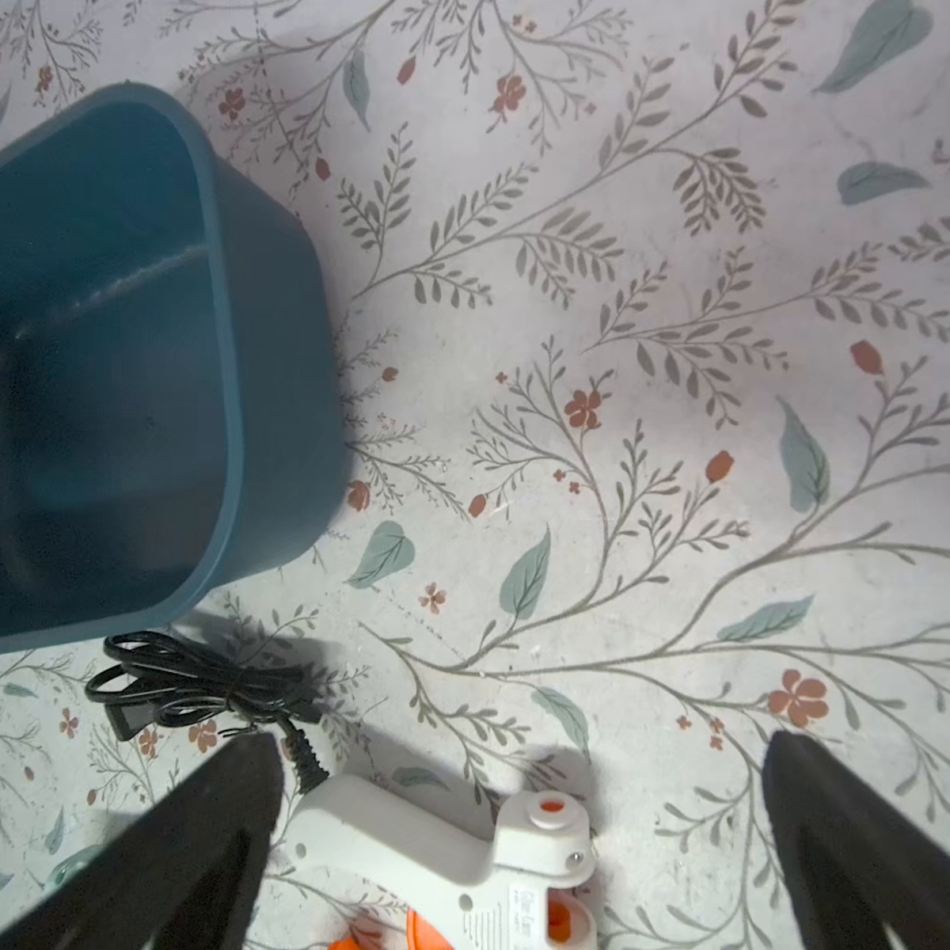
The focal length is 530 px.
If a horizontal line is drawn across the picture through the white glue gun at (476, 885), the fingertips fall above it.
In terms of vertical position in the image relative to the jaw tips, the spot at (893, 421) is further up.
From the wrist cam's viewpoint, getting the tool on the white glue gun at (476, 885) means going down.
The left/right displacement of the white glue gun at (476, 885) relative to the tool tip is 1.5 centimetres to the left.
